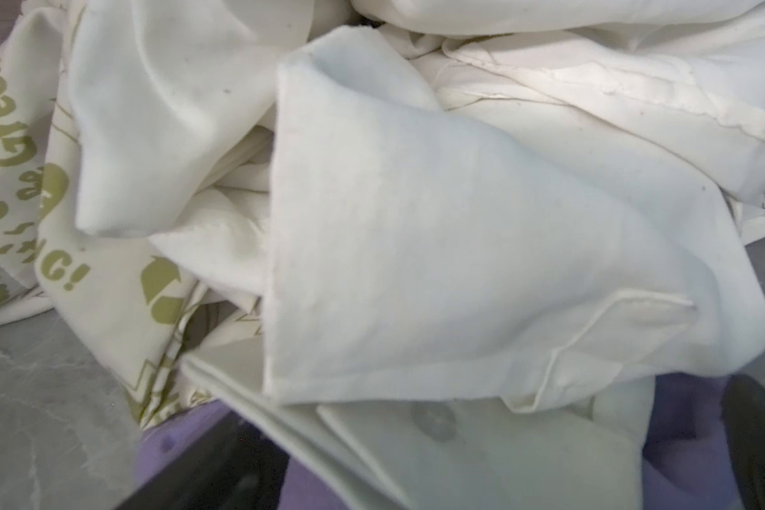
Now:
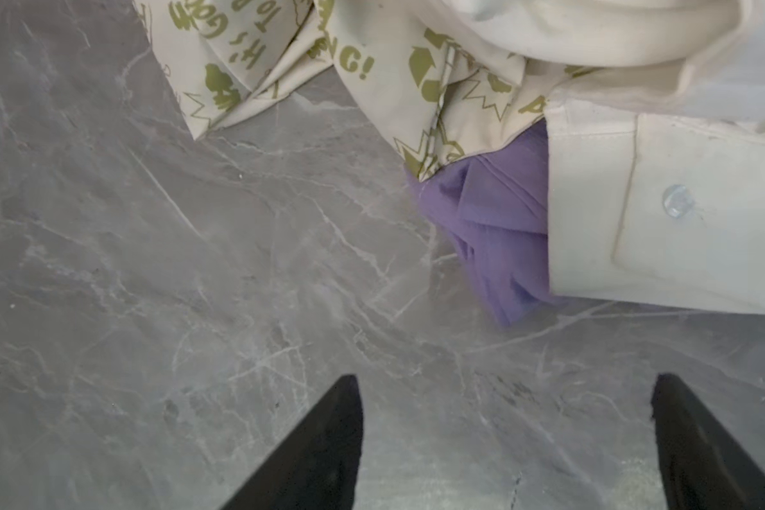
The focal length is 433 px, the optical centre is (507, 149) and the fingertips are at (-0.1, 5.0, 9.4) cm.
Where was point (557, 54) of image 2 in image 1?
[244, 282]
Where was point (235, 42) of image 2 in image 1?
[13, 233]
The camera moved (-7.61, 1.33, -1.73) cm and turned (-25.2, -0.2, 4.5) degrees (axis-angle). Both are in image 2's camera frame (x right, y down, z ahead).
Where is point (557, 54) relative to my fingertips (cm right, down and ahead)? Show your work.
Same point in image 1: (244, 282)
Lens distortion: small
With the camera's turn undone = (244, 282) rotated by (25.2, 0.2, -4.5) degrees = (261, 107)
Parallax in x = 261 - 557 = -296 px
Pixels from centre = 261 - 507 = -246 px
Depth = (focal length * move right - pixels from centre * move ahead) / parallax = (433 * (-7.61) - (-246) * (-1.73)) / (-296) = (-3295.13 - 425.58) / (-296) = -3720.71 / (-296) = 12.6 cm
Right of the camera ≈ 1.4 cm
Down from the camera ≈ -2.6 cm
Offset = (right, down, depth) - fingertips = (1.4, -2.6, 12.6) - (-0.1, 5.0, 9.4) = (1.5, -7.6, 3.2) cm
Would the fingertips close on that exact spot? no
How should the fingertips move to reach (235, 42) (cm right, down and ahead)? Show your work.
Same point in image 1: (13, 233)
Lens distortion: small
With the camera's turn undone = (13, 233) rotated by (25.2, 0.2, -4.5) degrees = (20, 78)
Parallax in x = 20 - 235 = -215 px
Pixels from centre = 20 - 507 = -487 px
Depth = (focal length * move right - pixels from centre * move ahead) / parallax = (433 * (-7.61) - (-487) * (-1.73)) / (-215) = (-3295.13 - 842.51) / (-215) = -4137.64 / (-215) = 19.2 cm
Right of the camera ≈ -12.0 cm
Down from the camera ≈ -4.5 cm
Offset = (right, down, depth) - fingertips = (-12.0, -4.5, 19.2) - (-0.1, 5.0, 9.4) = (-11.9, -9.5, 9.8) cm
Would the fingertips close on that exact spot? no
